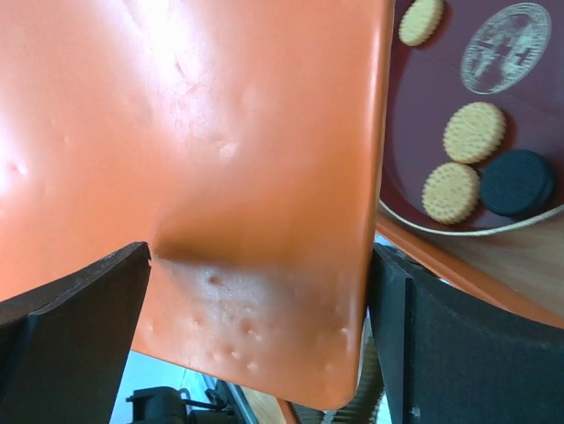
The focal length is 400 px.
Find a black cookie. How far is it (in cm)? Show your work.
Position in the image: (519, 176)
Edge pixels: (518, 150), (518, 217)
Apparent size = 217 - 150 = 67 px
True size ≈ 4.5 cm
Distance from the camera = focal length · true size / apparent size = 400 · 4.5 / 67 = 26.9 cm
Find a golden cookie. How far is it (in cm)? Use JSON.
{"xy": [422, 17], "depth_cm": 38.2}
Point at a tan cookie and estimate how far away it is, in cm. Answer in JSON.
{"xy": [473, 136], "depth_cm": 29.4}
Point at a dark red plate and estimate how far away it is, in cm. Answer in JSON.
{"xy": [540, 49], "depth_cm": 27.3}
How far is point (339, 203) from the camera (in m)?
0.125
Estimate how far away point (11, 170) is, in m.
0.162
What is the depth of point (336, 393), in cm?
13.9
